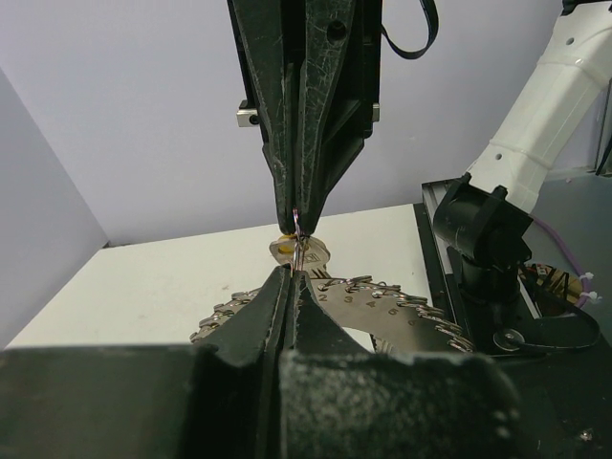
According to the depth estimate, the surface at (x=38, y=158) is 76.0 cm from the camera.
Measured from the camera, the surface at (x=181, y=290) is 64.9 cm away.
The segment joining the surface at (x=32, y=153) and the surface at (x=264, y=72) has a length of 80.3 cm.
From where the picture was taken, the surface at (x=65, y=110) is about 74.4 cm away.
